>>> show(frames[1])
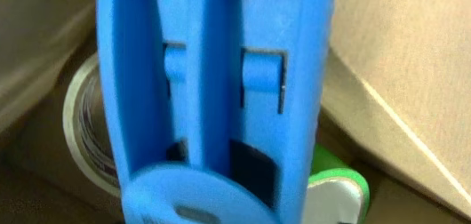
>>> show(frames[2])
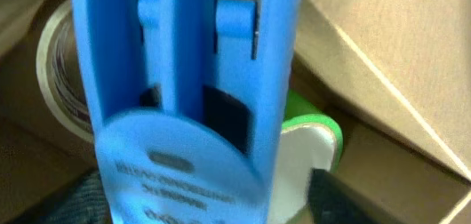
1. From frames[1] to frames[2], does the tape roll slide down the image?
no
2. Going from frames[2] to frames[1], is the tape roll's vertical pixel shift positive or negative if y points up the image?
negative
